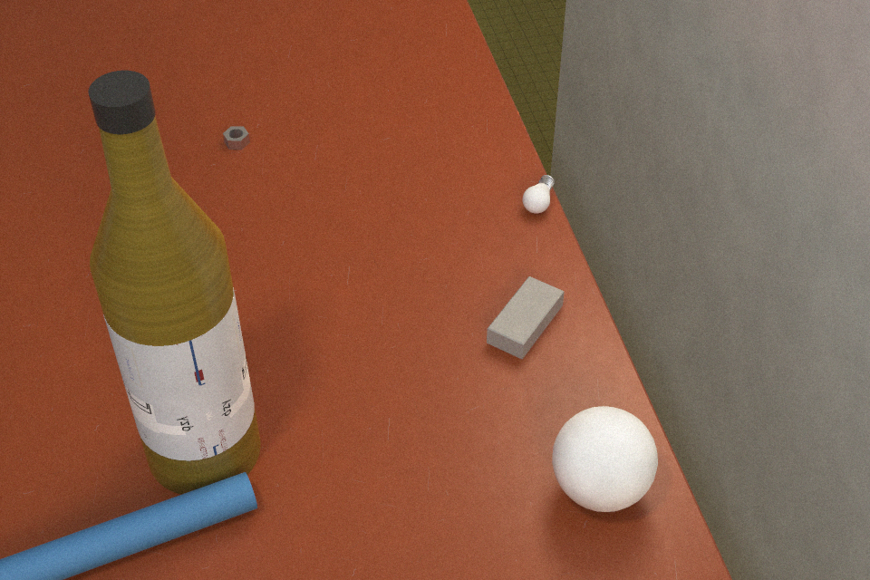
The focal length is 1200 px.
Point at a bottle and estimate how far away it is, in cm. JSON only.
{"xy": [169, 303], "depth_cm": 65.5}
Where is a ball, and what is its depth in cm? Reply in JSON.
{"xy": [604, 459], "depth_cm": 73.4}
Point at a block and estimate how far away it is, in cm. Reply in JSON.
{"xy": [525, 317], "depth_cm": 87.2}
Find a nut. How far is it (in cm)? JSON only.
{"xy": [236, 138], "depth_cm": 102.5}
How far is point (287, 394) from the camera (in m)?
0.846
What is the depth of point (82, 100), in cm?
107.8
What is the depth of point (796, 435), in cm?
108.9
